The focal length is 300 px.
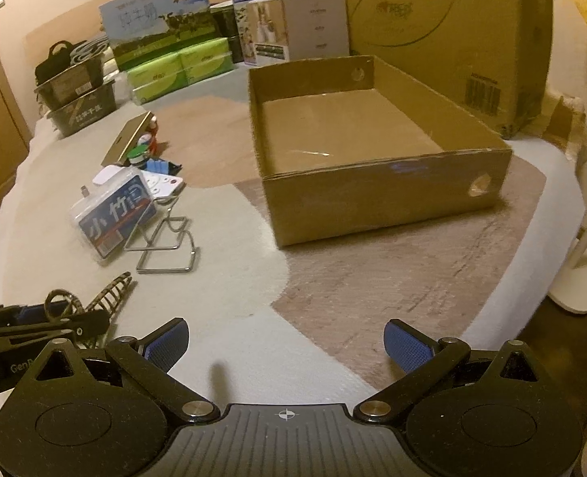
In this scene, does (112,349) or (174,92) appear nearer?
(112,349)

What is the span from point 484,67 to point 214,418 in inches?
17.95

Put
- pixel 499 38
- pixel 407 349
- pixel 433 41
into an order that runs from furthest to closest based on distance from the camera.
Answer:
pixel 433 41, pixel 499 38, pixel 407 349

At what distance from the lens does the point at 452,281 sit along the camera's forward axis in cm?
19.7

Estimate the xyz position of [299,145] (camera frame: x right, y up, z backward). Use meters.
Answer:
(0.008, 0.112, -0.351)

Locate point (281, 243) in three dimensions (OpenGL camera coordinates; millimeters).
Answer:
(-9, -4, -236)

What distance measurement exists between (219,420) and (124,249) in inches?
10.06

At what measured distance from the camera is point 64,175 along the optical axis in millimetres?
417

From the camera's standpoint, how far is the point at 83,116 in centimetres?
58.5

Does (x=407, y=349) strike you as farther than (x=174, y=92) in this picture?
No

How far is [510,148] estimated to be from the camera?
19.9 cm

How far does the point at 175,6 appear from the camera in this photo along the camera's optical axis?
0.544 m

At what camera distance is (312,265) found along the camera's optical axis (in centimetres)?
22.5

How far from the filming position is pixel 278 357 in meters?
0.175

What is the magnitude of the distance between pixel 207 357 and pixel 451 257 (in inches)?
7.53

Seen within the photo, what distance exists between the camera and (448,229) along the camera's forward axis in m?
0.230

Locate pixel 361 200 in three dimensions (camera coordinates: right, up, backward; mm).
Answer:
(49, 27, -215)

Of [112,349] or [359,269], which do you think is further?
[359,269]

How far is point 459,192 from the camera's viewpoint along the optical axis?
0.223m

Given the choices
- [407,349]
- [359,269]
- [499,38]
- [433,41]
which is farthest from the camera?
[433,41]

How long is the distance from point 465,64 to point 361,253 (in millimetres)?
332

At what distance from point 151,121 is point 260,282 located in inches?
12.22

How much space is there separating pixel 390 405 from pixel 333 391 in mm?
110
